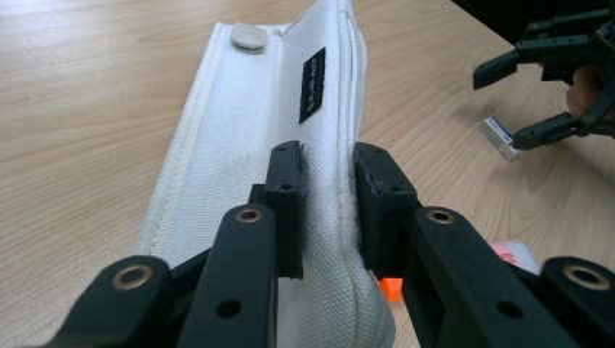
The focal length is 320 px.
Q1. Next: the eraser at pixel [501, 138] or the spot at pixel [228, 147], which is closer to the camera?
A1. The spot at pixel [228, 147].

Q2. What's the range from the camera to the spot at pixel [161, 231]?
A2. 0.154 metres.

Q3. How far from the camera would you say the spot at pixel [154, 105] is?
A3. 0.201 metres.

